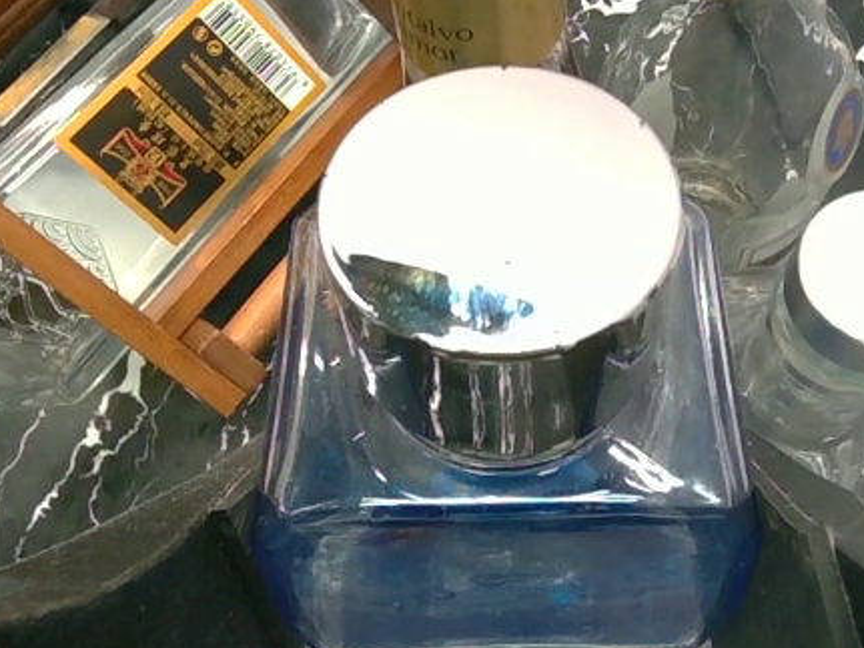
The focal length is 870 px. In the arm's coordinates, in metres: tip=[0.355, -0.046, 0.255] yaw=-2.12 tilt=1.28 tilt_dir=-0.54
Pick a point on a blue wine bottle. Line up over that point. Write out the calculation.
Blue wine bottle: at (494, 524)
Going straight down, the gripper lands at: (511, 423)
Offset right in the picture ≈ 0.000 m
Offset up in the picture ≈ -0.025 m
Picture right, in the arm's axes = (cos(yaw), sin(yaw)) = (cos(-2.12), sin(-2.12)) = (-0.522, -0.853)
Picture up, in the arm's axes = (-sin(yaw), cos(yaw)) = (0.853, -0.522)
Move = offset right × picture right + offset up × picture up = 0.000 × (-0.522, -0.853) + (-0.025) × (0.853, -0.522) = (-0.021, 0.013) m
New position = tip + move = (0.355, -0.046) + (-0.021, 0.013) = (0.334, -0.033) m
Length of the move = √((-0.021)² + 0.013²) = 0.025 m
Lined up to begin with (within 0.02 m)? 0.025 ≥ 0.02, so no
